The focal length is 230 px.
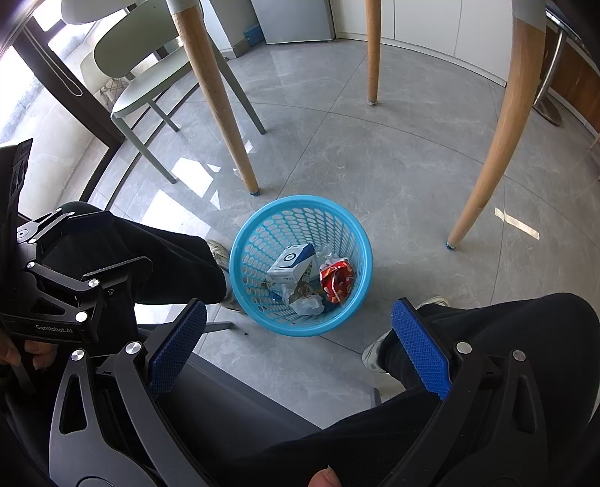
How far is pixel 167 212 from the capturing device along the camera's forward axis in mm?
866

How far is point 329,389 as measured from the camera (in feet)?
1.733

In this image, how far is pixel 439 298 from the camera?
519 millimetres

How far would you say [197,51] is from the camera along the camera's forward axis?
0.892 ft

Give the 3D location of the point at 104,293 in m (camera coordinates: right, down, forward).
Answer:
(-0.107, 0.031, 0.091)

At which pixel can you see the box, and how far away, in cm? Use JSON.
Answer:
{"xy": [293, 262], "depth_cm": 52.7}

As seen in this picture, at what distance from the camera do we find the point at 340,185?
2.396 feet

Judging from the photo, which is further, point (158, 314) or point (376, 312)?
point (158, 314)

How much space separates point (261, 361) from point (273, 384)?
0.262 ft

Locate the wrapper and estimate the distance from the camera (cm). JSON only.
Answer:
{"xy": [336, 281], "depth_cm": 48.7}

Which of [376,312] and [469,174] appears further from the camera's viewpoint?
[469,174]

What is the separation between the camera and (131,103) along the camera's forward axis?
0.487 m

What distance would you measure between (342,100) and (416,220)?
2.028ft

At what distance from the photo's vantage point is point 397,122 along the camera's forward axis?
0.778m

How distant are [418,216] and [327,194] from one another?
29.9 centimetres

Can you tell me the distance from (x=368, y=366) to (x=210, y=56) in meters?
0.754

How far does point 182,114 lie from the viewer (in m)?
1.127

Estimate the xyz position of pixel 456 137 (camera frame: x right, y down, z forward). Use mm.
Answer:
(636, -401, 703)

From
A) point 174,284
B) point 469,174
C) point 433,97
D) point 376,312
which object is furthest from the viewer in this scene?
point 433,97
